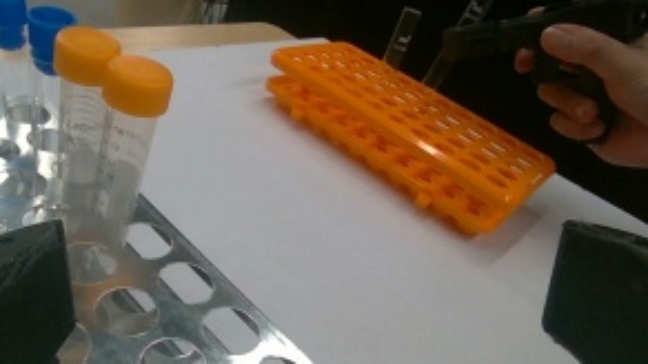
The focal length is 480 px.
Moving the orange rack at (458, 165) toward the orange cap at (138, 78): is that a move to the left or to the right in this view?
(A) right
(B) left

B

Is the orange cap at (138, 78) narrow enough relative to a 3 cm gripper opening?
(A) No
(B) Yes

B

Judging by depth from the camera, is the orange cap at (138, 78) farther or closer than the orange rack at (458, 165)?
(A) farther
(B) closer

B

